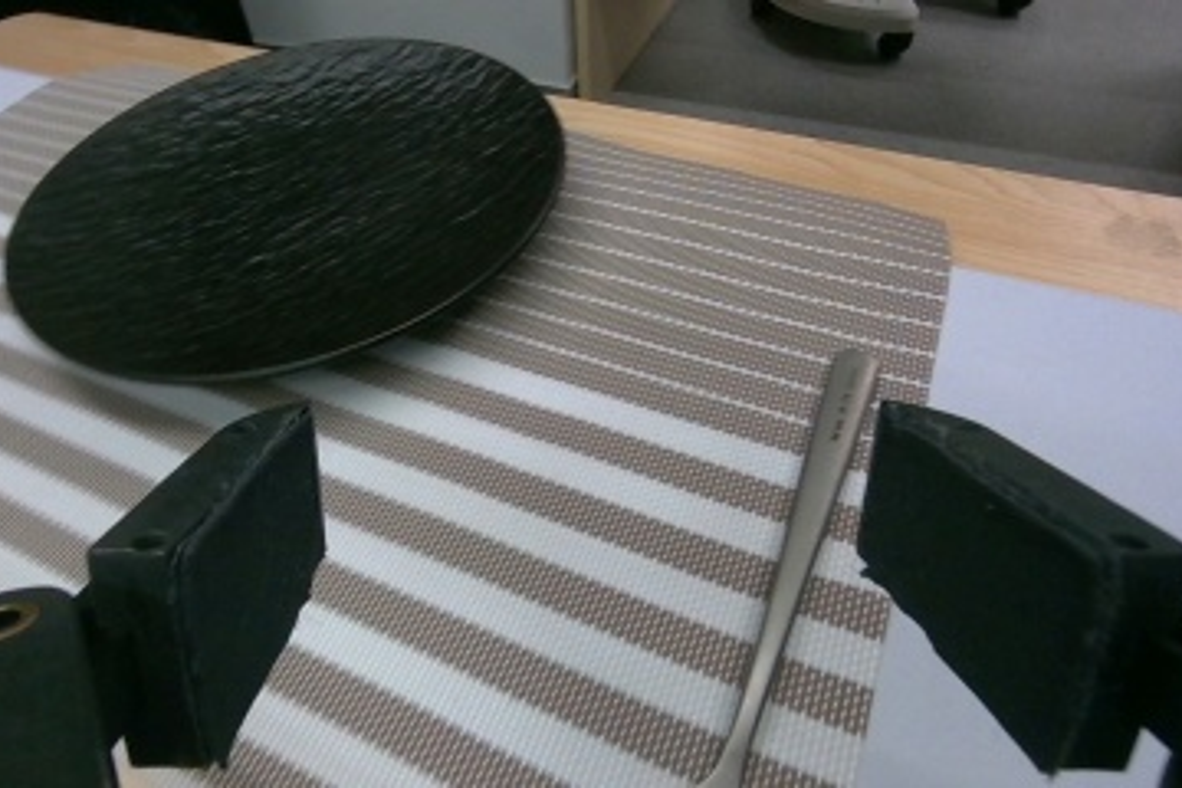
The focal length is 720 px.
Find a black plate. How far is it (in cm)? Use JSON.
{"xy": [303, 198], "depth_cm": 28.2}
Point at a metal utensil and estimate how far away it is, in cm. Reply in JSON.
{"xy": [848, 389], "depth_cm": 21.0}
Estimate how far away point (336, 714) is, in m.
0.165
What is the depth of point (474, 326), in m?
0.241
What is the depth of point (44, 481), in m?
0.214
